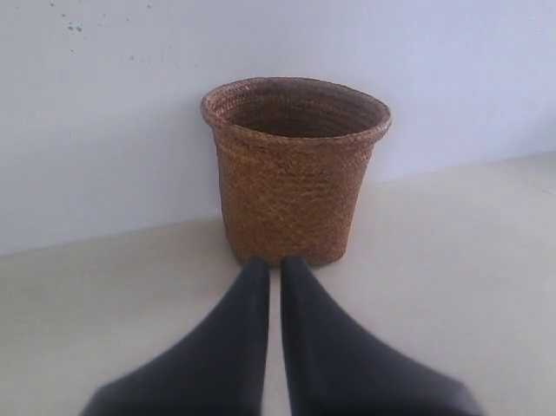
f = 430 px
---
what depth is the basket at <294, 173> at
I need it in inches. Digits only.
20.4
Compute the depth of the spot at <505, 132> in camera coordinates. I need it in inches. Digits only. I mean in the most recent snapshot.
37.9
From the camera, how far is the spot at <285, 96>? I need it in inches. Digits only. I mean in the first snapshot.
26.6
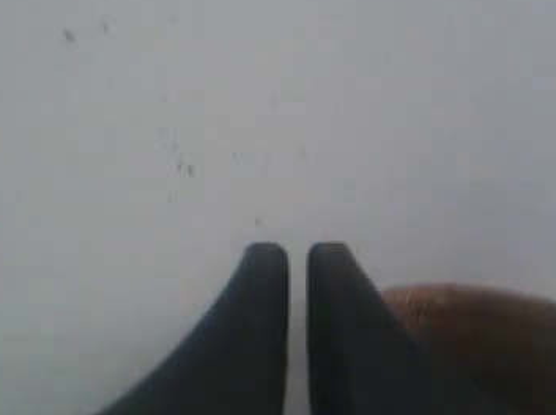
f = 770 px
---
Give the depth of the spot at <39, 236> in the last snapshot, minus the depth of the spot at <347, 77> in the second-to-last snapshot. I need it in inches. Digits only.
-4.6
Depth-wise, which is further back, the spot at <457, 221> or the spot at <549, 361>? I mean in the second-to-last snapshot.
spot at <457, 221>
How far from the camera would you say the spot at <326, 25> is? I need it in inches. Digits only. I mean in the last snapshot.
24.4
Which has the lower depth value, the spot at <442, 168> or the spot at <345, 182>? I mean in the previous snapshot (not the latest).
spot at <345, 182>
